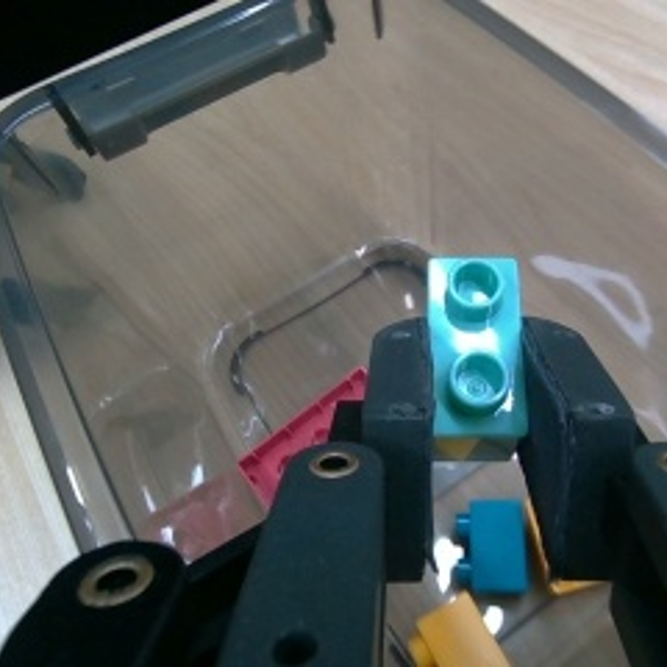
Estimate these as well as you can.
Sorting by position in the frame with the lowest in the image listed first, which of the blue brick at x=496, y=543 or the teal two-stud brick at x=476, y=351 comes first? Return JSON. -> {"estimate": "the blue brick"}
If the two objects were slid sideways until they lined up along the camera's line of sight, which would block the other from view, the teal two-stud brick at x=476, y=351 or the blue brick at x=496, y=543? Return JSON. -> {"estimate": "the teal two-stud brick"}
